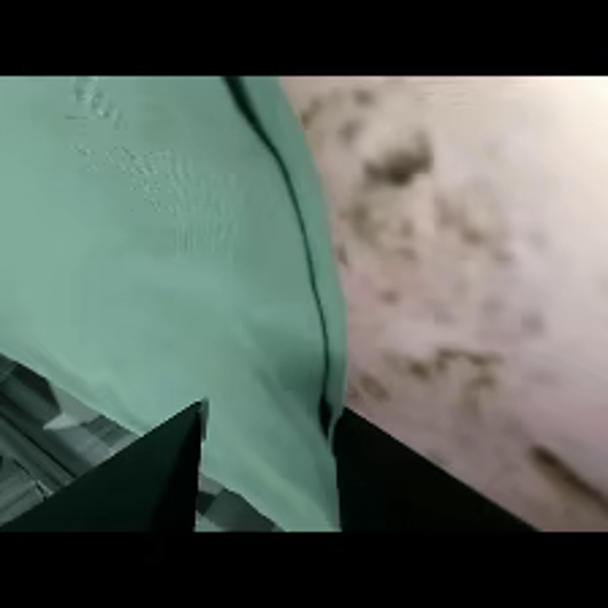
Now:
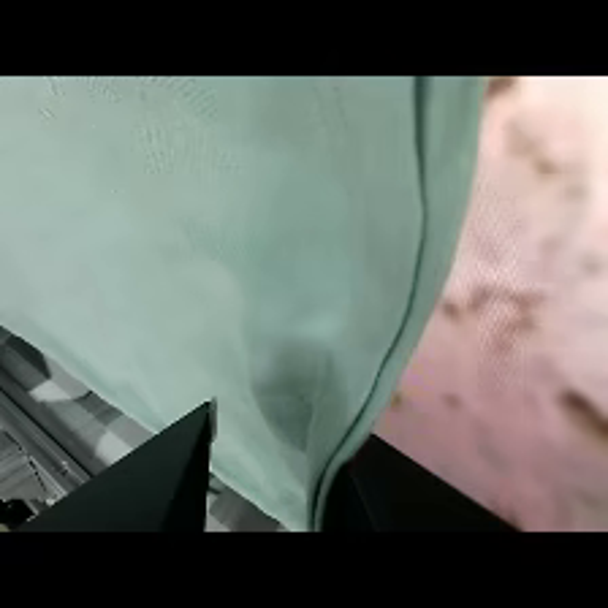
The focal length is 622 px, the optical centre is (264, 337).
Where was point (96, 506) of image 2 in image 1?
on the gripper
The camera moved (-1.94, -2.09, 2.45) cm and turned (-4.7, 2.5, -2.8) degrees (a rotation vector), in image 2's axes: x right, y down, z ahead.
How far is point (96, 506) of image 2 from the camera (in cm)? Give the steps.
In image 1: it moves with the camera, so can't triangulate
Depth ≈ 14.4 cm
